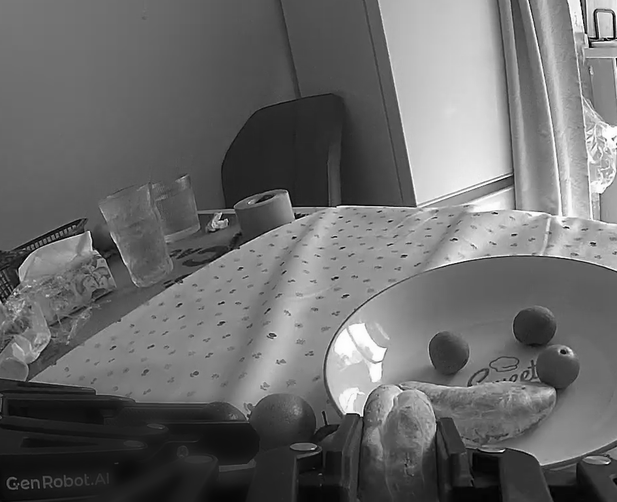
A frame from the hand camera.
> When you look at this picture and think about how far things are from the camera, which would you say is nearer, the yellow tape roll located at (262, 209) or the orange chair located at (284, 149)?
The yellow tape roll.
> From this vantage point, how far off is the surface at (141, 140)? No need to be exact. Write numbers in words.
One hundred thirty-seven centimetres.
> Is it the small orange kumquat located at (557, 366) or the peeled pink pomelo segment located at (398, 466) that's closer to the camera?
The peeled pink pomelo segment.
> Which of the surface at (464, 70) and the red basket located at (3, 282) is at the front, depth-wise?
The red basket located at (3, 282).
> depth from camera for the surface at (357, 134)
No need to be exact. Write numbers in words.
One hundred twenty-four centimetres.
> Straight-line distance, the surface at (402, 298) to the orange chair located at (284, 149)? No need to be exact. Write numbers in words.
One hundred six centimetres.
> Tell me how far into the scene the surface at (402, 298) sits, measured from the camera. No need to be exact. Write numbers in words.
Thirty-four centimetres.
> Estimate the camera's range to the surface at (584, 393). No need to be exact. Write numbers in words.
Twenty-three centimetres.
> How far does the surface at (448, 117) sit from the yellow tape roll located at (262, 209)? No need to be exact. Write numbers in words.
Sixty-five centimetres.
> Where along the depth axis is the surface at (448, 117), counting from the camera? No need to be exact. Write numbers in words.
One hundred ten centimetres.
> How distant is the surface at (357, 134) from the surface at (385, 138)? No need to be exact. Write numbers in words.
Thirteen centimetres.
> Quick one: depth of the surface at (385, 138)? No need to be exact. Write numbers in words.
One hundred thirteen centimetres.
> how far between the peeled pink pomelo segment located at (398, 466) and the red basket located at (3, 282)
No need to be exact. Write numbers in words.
Eighty-three centimetres.
